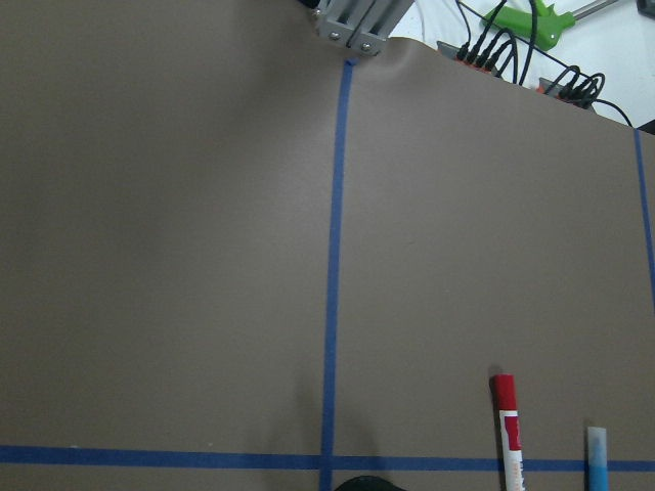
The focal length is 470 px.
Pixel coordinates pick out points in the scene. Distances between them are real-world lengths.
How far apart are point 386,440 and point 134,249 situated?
0.793ft

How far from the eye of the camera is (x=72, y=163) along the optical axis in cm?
33.3

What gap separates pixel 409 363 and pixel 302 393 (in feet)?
0.32

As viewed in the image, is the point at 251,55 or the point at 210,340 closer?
the point at 210,340

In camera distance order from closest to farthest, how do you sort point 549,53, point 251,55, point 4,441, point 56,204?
point 4,441 < point 56,204 < point 251,55 < point 549,53

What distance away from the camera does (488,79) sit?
496mm

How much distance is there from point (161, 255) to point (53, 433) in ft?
0.43

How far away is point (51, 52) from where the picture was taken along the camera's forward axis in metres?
0.34

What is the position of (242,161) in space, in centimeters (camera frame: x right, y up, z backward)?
(-6.8, 6.9, -37.9)

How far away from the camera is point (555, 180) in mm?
502

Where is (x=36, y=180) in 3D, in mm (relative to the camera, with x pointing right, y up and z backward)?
(-198, 46, -322)

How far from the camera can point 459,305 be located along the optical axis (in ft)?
1.40

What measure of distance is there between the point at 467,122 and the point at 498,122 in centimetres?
4.1

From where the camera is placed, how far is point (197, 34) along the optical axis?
0.39 m

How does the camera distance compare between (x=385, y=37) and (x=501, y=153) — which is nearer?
(x=385, y=37)

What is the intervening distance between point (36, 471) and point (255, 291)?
0.583 feet

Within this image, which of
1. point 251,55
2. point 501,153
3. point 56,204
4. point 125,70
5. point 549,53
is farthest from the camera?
point 549,53

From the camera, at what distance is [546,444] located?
1.415 feet

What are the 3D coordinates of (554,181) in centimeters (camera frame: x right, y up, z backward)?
(23.9, 7.0, -50.1)

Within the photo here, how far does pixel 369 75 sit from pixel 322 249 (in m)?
0.17

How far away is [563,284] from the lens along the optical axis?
1.566 feet

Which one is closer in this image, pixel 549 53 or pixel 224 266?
pixel 224 266

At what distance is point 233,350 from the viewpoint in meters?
0.35
